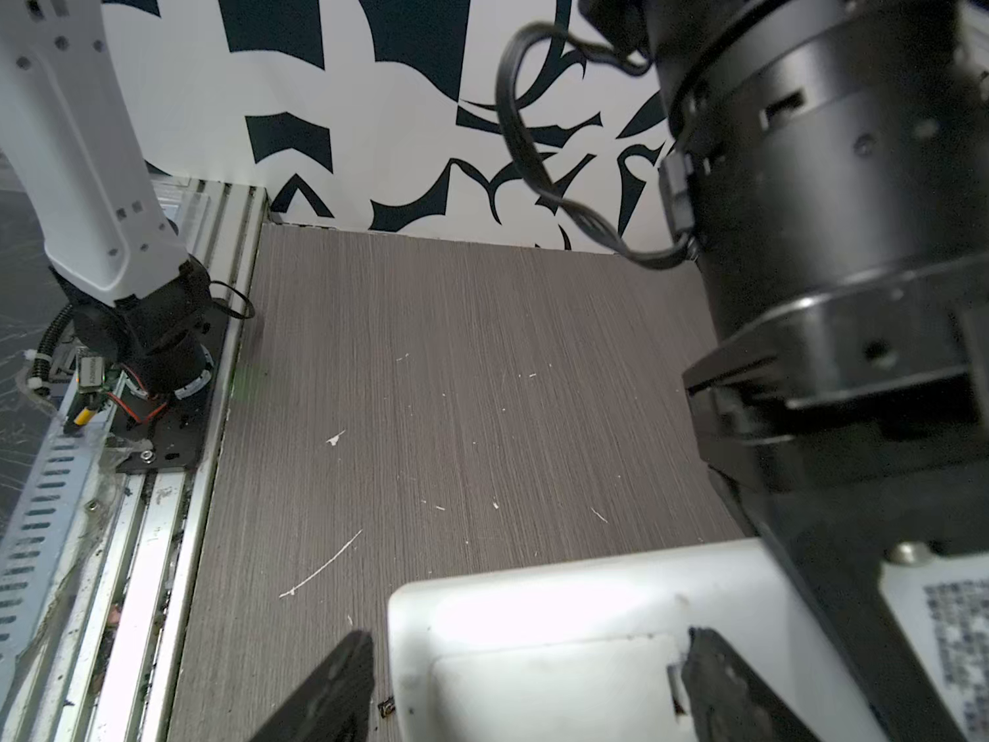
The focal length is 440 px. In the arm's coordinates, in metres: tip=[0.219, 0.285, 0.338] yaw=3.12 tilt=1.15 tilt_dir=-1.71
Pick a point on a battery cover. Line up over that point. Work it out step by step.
Battery cover: pixel (547, 689)
Spot straight below the gripper: (521, 660)
Offset right in the image ≈ 0.006 m
Offset up in the image ≈ -0.005 m
Image right, in the arm's axes = (cos(yaw), sin(yaw)) = (cos(3.12), sin(3.12)) = (-1.000, 0.022)
Image up, in the arm's axes = (-sin(yaw), cos(yaw)) = (-0.022, -1.000)
Move = offset right × image right + offset up × image up = 0.006 × (-1.000, 0.022) + (-0.005) × (-0.022, -1.000) = (-0.006, 0.005) m
New position = tip + move = (0.219, 0.285) + (-0.006, 0.005) = (0.213, 0.290) m
Distance to move = √((-0.006)² + 0.005²) = 0.008 m
Lined up before the move (within 0.02 m)? 0.008 < 0.02, so yes
